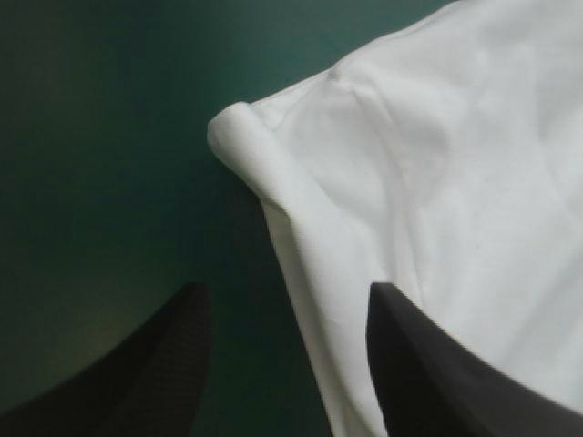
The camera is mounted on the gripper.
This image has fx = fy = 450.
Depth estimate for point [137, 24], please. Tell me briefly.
Roughly 25.6 cm.
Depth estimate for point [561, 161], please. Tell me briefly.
Roughly 23.5 cm.
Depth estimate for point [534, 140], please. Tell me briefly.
Roughly 23.8 cm.
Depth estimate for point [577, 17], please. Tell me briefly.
Roughly 25.1 cm.
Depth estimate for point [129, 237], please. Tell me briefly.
Roughly 23.7 cm.
